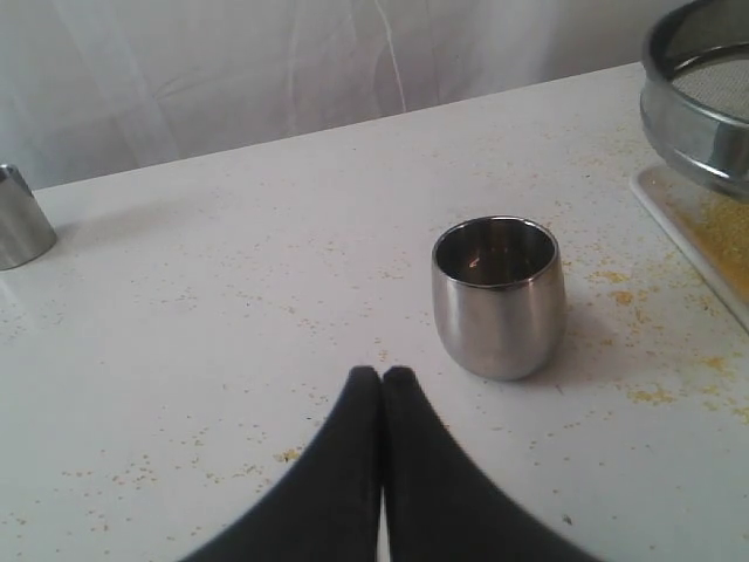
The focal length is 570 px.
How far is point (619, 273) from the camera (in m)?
0.385
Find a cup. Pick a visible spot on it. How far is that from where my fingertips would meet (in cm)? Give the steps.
Where the fingertips would meet: pixel (380, 409), depth ≈ 12.0 cm
Cup: pixel (499, 293), depth ≈ 28.1 cm
Forward = object depth − fingertip depth = 28.1 − 12.0 = 16.1 cm
Right of the fingertips ≈ 6.0 cm
Down from the fingertips ≈ -1.3 cm
Distance = √(forward² + right² + down²) = √(16.1² + 6.0² + (-1.3)²) = 17.2 cm
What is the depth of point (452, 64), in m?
0.758
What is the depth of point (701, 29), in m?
0.364
